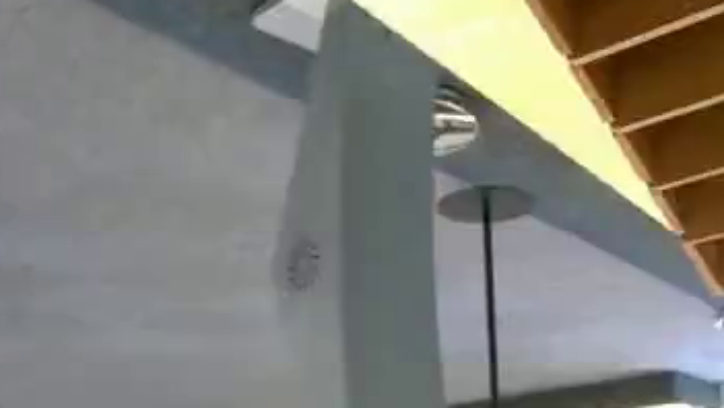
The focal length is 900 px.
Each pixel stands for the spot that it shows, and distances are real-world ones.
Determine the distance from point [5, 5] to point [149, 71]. about 30 centimeters
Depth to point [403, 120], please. about 153 centimeters
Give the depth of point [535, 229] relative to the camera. about 278 centimeters
